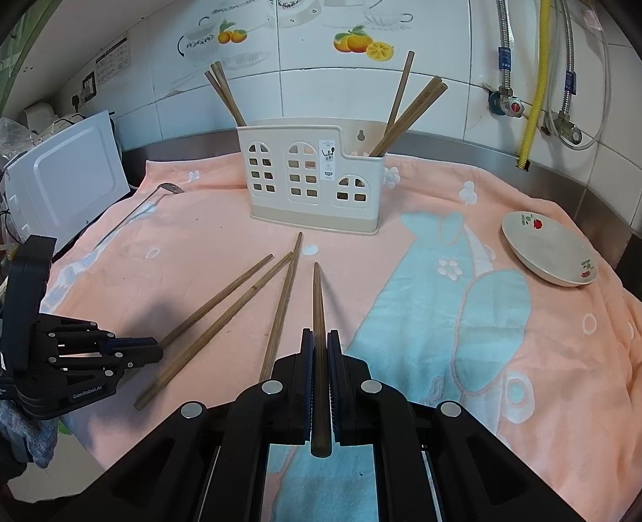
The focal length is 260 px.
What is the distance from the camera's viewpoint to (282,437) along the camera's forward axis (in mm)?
62

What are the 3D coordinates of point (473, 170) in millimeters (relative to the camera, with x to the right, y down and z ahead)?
(264, -158, 372)

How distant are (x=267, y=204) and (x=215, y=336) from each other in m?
0.21

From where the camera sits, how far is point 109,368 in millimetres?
130

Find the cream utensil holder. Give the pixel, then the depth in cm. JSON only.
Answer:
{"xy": [313, 176], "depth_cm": 30.8}

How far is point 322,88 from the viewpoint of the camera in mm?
381

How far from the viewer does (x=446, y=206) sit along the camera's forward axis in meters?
0.41

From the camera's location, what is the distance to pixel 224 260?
1.006 feet

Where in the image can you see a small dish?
(549, 256)

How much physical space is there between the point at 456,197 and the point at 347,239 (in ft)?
0.76

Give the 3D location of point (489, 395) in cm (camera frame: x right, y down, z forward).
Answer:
(14.2, 11.0, 16.0)

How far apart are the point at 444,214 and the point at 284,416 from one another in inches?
16.01

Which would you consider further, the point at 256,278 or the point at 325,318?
the point at 256,278

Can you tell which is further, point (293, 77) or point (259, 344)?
point (293, 77)

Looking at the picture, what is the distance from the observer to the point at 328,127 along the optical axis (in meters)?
0.26

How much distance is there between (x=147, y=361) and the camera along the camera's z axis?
0.18 metres

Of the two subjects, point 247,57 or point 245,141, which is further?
point 247,57

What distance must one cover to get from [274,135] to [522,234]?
0.40 metres

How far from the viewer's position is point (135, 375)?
179mm

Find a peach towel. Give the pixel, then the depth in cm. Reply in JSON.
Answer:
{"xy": [528, 323], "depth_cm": 20.9}
